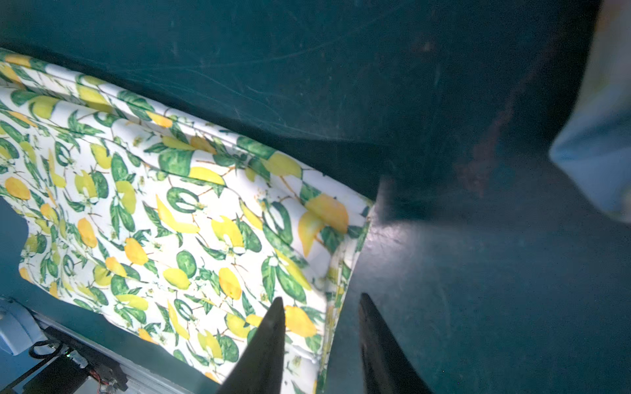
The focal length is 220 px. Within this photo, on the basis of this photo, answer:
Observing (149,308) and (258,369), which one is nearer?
(258,369)

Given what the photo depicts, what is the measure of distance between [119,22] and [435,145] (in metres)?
0.170

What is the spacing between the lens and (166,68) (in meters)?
0.119

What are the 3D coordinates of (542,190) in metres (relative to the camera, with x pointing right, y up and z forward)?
(0.088, 0.000, 0.085)

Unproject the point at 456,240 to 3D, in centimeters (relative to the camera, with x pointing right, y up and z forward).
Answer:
(6.7, -2.2, 10.3)

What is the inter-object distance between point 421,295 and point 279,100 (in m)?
0.121

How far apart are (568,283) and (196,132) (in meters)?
0.187

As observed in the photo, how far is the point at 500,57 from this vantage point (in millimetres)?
74

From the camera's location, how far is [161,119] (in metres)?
0.125

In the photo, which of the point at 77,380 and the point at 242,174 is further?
the point at 77,380

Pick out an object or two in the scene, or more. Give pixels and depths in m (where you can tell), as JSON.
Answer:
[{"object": "pale skirt", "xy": [600, 136]}, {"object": "lemon-print skirt", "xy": [171, 204], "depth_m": 0.136}]

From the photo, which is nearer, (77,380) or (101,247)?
(101,247)

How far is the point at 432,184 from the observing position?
9.7cm

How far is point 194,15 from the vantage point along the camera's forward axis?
0.339 feet

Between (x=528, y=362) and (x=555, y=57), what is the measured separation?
135 mm

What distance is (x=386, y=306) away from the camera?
5.17 inches

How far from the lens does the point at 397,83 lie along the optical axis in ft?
0.285

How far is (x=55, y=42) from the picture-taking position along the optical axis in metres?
0.138
